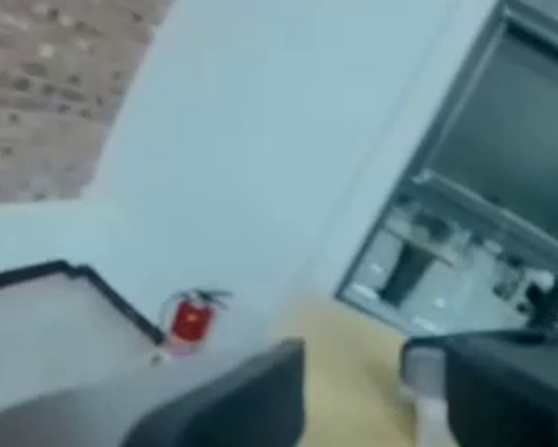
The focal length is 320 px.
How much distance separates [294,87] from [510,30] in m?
0.94

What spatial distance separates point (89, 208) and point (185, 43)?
2.787 feet

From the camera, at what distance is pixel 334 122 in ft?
3.16

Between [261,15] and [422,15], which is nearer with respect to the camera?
[422,15]

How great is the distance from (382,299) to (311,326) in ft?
2.68

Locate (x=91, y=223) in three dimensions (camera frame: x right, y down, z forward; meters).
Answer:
(-0.867, 0.015, 1.456)

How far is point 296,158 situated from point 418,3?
66.2 centimetres

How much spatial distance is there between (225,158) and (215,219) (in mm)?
220

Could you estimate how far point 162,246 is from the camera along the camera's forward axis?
1.29 meters

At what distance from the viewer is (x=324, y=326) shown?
0.69m

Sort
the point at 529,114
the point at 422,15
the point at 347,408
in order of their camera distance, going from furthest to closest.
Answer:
the point at 529,114, the point at 422,15, the point at 347,408

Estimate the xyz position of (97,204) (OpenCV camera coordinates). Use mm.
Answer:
(-822, -68, 1428)

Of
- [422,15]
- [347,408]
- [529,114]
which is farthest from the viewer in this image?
[529,114]

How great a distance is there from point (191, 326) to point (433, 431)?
2.702 ft

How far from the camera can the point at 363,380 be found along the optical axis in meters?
0.55

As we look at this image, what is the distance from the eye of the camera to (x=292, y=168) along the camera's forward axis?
3.398 ft

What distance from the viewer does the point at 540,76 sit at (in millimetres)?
952

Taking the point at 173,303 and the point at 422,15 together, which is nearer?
the point at 422,15

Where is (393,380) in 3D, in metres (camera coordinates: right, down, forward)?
(0.206, 0.316, 0.567)

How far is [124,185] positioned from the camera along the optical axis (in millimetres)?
1345

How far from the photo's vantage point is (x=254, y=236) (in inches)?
44.10

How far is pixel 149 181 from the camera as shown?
1284 mm
